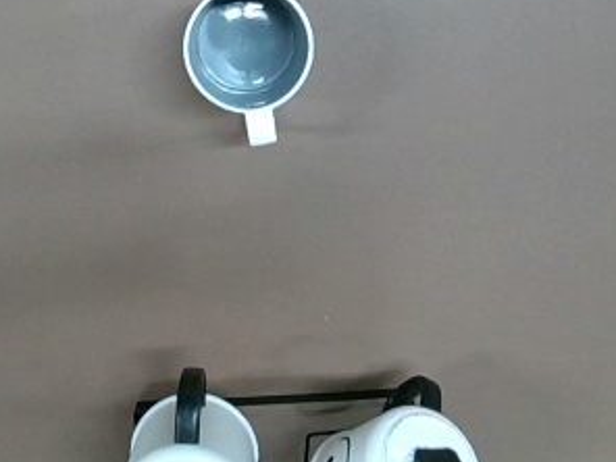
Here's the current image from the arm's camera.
(1) Determine whether the spot at column 38, row 377 is located at a distance greater than 30 cm from the camera. Answer yes or no.
Solution: yes
(2) Camera distance of the spot at column 406, row 319? No need to be exact.
Solution: 65 cm.
(3) At what distance from the camera does the spot at column 348, row 290 appear? No need to be exact.
Solution: It's roughly 64 cm from the lens.
(4) Find the distance between the spot at column 558, row 329 and the camera. No need to be exact.
Solution: Looks like 66 cm.
(5) What's the distance to the spot at column 259, row 450 from the camera position? No need to be exact.
Solution: 67 cm, roughly.
(6) The spot at column 383, row 311 — depth? No need to be exact.
Solution: Estimated at 65 cm.
